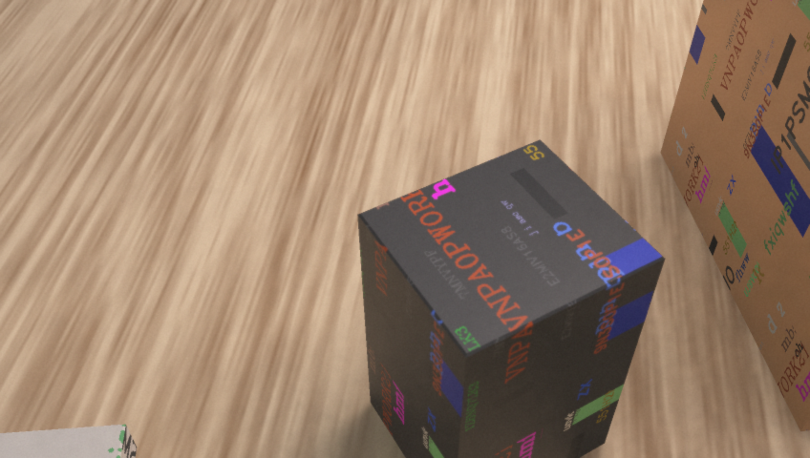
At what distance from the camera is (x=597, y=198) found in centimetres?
28.7

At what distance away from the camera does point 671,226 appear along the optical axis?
1.447ft

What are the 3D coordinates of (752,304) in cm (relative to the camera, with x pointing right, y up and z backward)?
(15.9, -3.5, -39.0)

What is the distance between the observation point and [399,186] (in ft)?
1.519

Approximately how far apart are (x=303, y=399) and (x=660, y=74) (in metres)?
0.309

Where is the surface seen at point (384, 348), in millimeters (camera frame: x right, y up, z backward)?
(-8, -45, -317)

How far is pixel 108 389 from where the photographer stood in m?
0.376

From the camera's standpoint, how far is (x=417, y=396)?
302mm

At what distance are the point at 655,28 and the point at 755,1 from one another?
0.682 ft

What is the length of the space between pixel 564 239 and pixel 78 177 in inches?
11.96

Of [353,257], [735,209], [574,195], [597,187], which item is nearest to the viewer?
[574,195]

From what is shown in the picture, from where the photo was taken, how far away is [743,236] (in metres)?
0.391

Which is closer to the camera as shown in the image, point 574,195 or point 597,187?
point 574,195

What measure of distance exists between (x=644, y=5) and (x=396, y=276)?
39.1 cm

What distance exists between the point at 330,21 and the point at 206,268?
224 millimetres

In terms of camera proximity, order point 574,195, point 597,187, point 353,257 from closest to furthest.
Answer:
point 574,195
point 353,257
point 597,187

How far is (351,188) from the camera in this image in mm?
462

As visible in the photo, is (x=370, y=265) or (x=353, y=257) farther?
(x=353, y=257)

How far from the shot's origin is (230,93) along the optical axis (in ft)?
1.704

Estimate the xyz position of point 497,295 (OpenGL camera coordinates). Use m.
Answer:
(0.028, -0.020, -0.259)

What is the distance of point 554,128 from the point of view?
19.50 inches

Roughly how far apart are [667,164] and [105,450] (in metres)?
0.321
